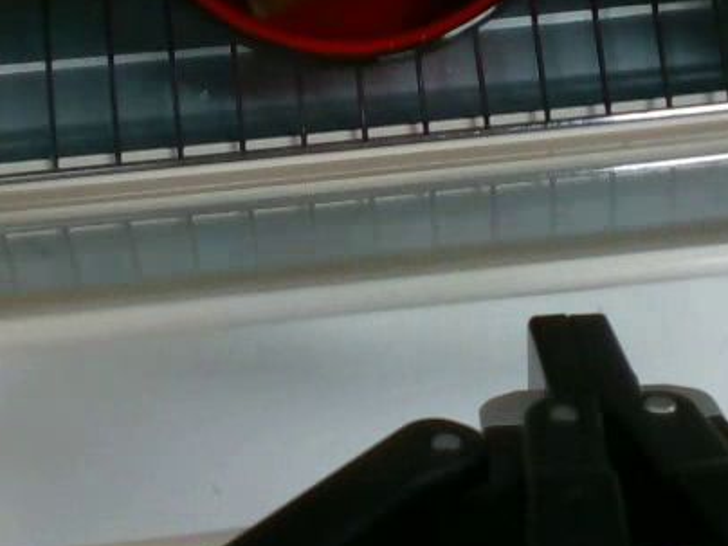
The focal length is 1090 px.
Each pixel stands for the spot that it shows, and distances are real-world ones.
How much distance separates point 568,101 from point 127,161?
0.609 ft

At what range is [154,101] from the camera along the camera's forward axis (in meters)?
0.462

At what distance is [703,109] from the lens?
1.432ft

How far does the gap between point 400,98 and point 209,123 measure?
8.1 cm

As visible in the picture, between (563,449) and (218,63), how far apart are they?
35.6 centimetres

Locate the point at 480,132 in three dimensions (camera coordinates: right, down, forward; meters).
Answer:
(0.047, -0.057, 0.436)

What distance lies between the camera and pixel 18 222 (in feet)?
1.397

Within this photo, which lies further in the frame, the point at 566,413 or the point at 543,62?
the point at 543,62

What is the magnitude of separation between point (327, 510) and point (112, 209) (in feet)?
1.043

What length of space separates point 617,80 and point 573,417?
0.335 metres

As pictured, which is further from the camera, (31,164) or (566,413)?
(31,164)

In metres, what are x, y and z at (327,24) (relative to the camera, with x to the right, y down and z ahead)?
(-0.014, -0.092, 0.402)

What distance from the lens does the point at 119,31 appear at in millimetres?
465

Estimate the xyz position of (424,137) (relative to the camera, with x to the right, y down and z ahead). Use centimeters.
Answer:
(2.4, -5.5, 43.8)

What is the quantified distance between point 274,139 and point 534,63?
0.375 ft

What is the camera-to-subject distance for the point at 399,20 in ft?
1.323

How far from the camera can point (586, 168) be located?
1.372 ft

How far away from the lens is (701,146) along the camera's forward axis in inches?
16.64

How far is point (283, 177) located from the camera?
0.427m

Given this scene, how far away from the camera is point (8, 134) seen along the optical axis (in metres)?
0.458
